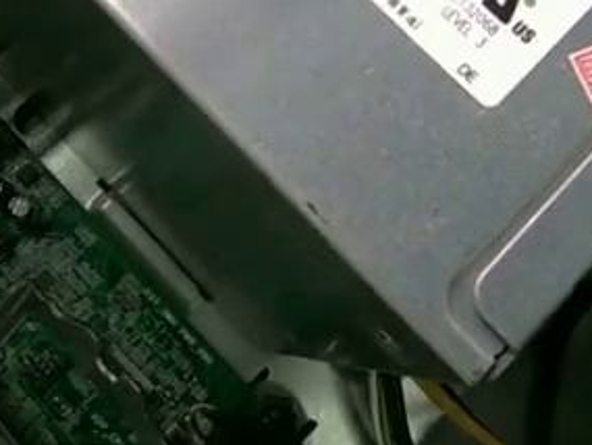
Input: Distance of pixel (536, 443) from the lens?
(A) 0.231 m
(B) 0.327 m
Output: A
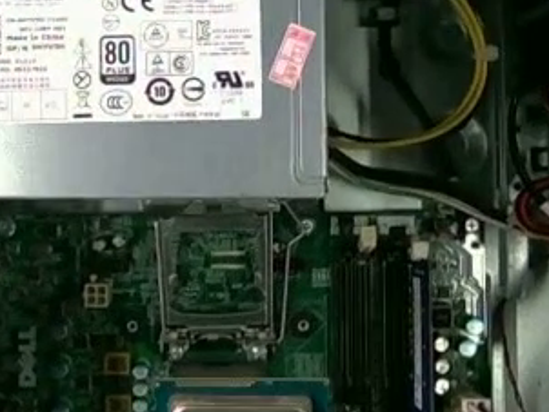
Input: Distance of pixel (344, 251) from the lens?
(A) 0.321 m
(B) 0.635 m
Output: A
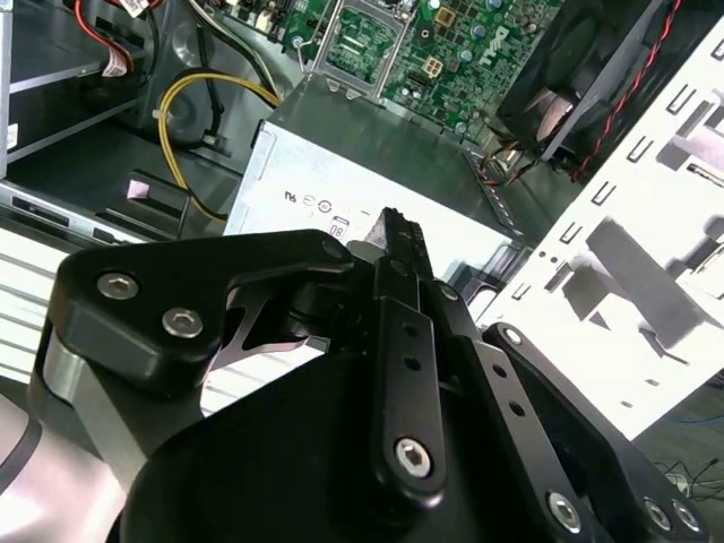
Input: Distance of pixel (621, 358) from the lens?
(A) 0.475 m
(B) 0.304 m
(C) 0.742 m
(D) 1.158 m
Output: A
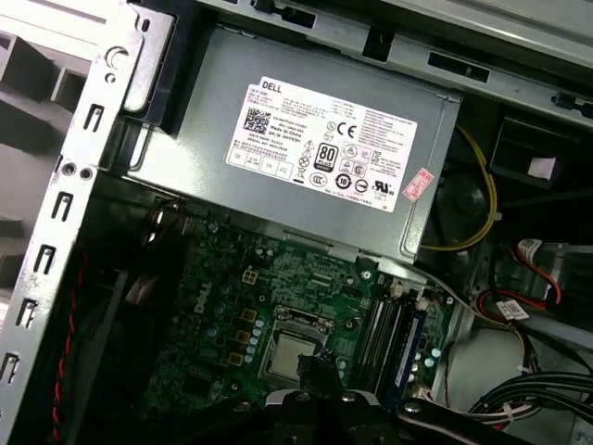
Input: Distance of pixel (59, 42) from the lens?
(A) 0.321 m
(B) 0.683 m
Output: A
